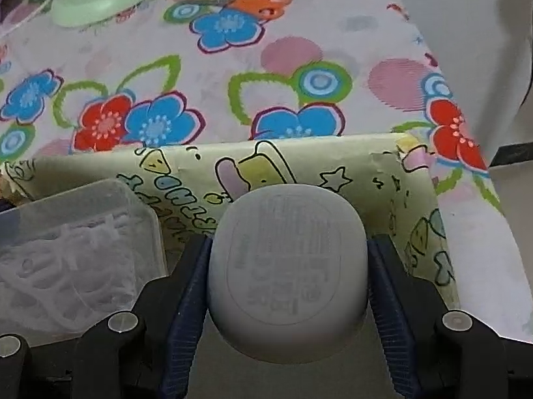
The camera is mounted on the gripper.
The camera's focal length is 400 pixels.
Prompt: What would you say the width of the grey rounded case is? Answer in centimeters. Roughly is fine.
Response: 4 centimetres.

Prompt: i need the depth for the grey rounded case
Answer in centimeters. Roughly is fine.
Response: 10 centimetres.

